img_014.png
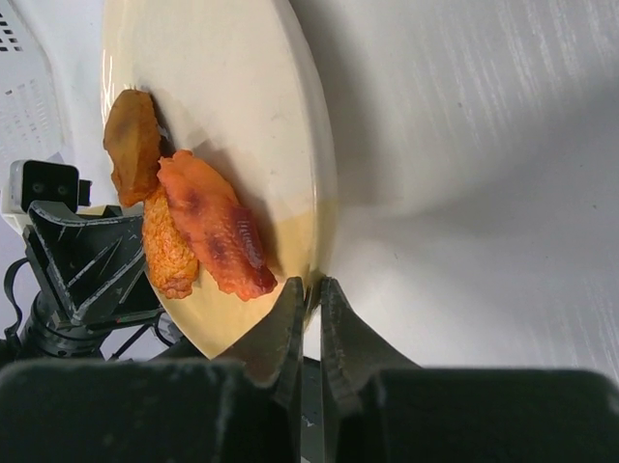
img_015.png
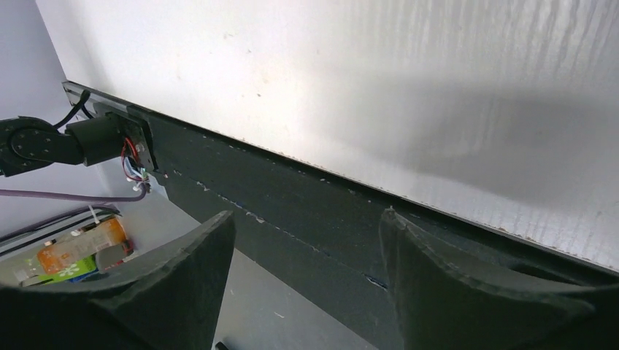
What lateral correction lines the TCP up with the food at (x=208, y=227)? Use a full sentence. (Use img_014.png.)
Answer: The arm's lateral step to align the jaws with the food at (x=208, y=227) is 0.048 m left.
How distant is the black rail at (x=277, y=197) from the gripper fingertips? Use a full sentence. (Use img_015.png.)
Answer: Measured at the fingertips, my distance to the black rail at (x=277, y=197) is 0.110 m.
